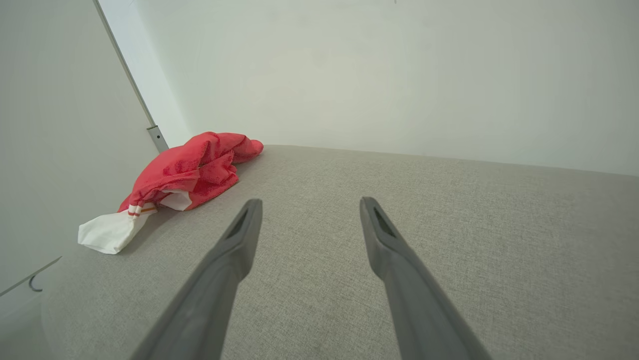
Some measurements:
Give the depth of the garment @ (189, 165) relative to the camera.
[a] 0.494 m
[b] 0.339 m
[b] 0.339 m
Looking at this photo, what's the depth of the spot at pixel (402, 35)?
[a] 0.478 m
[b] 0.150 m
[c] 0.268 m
[a] 0.478 m
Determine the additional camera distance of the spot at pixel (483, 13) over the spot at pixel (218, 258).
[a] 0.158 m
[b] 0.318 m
[b] 0.318 m
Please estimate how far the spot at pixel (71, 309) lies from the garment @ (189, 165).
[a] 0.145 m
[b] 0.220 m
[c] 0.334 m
[b] 0.220 m
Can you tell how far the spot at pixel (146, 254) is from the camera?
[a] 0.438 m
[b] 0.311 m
[b] 0.311 m
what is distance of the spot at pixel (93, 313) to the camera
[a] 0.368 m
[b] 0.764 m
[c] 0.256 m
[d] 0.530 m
[c] 0.256 m
